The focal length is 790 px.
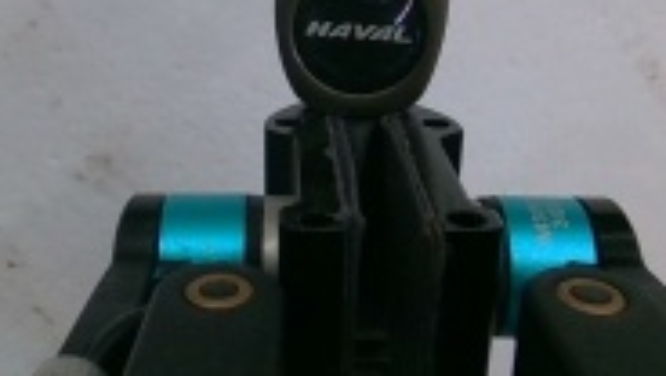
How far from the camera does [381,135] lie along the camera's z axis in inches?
3.90

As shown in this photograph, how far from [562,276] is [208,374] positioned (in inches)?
1.40

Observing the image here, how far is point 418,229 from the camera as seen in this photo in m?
0.09

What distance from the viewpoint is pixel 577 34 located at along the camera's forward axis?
0.768 ft

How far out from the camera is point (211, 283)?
75 mm

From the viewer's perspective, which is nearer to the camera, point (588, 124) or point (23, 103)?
point (23, 103)

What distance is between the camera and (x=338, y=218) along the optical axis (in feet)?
0.27

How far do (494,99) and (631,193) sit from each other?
53 mm

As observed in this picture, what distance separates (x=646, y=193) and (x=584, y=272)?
180 mm

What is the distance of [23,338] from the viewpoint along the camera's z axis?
203mm

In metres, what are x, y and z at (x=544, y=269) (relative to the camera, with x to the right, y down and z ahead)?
(0.022, 0.008, 0.085)

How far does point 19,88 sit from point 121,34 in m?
0.03

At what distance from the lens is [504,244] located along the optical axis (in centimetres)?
8.6

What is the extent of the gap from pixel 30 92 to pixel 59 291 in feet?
0.17

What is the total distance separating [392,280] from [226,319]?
29mm

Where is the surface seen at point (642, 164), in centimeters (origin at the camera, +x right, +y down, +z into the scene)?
(9.3, -0.8, 24.4)

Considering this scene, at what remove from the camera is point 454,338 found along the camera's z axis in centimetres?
8.4

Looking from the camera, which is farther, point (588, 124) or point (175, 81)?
point (588, 124)

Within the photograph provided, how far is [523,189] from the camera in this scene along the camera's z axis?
0.23 m

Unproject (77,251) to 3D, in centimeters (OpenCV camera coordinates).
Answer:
(-6.7, 1.6, 20.4)
